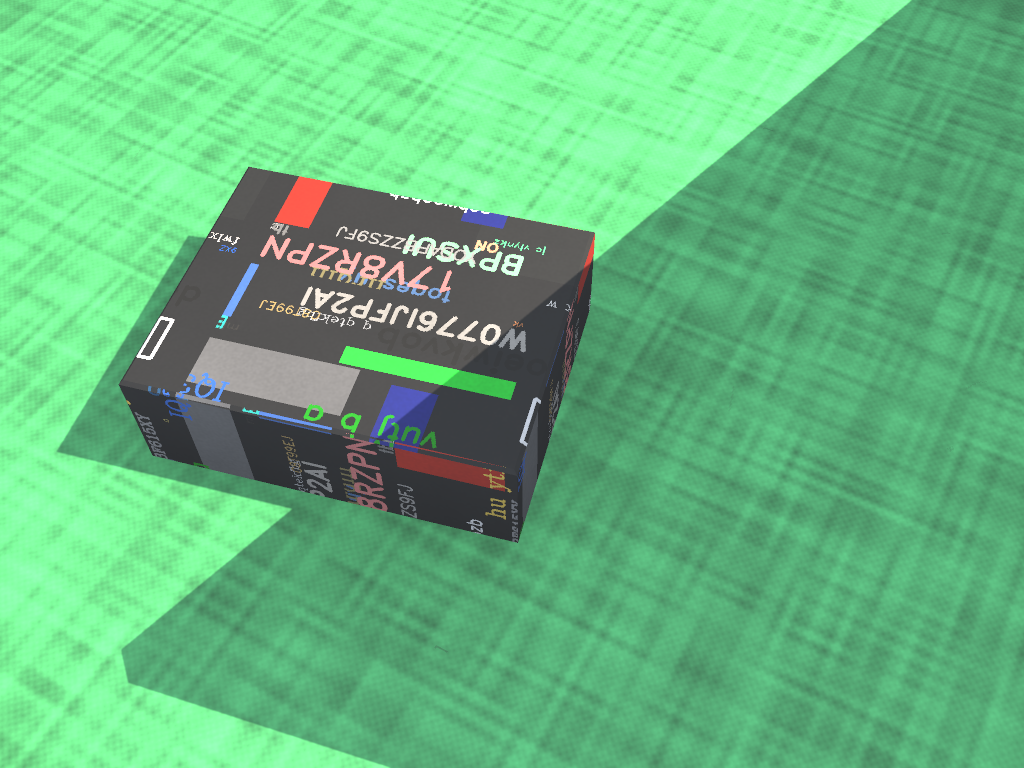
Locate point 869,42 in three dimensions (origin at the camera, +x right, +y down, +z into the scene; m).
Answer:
(0.105, -0.100, 0.336)

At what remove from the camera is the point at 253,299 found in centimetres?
24.2

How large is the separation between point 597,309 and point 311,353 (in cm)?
7.6

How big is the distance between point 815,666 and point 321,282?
0.418 ft

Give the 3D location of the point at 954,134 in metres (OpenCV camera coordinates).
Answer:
(0.120, -0.068, 0.312)

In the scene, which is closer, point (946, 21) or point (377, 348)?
point (377, 348)

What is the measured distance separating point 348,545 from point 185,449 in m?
0.041

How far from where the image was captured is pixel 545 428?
0.792 ft

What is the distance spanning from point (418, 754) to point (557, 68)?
0.658ft

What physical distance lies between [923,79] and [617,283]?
11.9cm

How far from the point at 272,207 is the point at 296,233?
0.010m

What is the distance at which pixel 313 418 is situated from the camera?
0.224 meters

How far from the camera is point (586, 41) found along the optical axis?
1.107 ft

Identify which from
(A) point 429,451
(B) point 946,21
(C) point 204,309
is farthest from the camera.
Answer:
(B) point 946,21

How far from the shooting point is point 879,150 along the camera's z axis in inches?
12.13

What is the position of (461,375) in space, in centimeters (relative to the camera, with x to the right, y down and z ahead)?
(-1.0, -0.2, 22.9)

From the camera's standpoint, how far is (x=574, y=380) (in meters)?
0.263

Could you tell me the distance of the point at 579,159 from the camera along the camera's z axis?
0.307 metres

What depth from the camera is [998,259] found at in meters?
0.284

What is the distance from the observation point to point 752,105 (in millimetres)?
319

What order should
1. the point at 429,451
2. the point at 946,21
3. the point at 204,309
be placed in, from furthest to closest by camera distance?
the point at 946,21 > the point at 204,309 > the point at 429,451

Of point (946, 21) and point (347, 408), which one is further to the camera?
point (946, 21)
